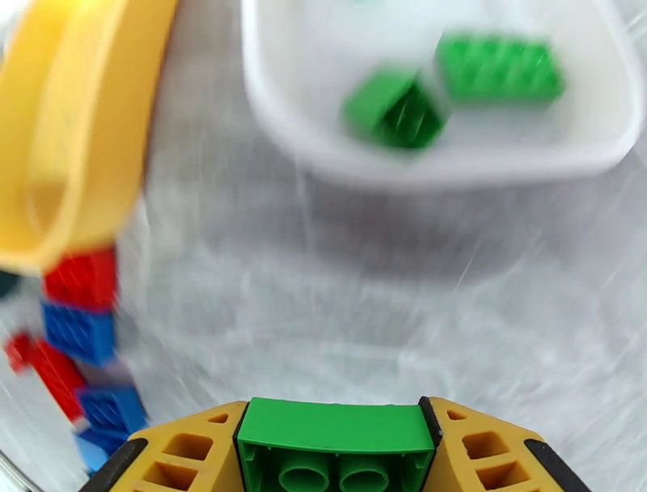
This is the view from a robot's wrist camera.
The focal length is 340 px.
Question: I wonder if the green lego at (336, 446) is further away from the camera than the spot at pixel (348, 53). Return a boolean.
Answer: False

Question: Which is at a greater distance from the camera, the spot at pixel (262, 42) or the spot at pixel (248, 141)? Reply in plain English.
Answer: It's the spot at pixel (248, 141).

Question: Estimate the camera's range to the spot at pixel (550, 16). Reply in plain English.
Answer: About 132mm from the camera.

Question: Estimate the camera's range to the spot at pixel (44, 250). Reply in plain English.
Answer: Looks like 113mm.

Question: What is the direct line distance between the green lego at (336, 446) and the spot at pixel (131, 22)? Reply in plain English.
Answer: The distance is about 193mm.

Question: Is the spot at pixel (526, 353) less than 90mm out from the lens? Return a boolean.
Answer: False

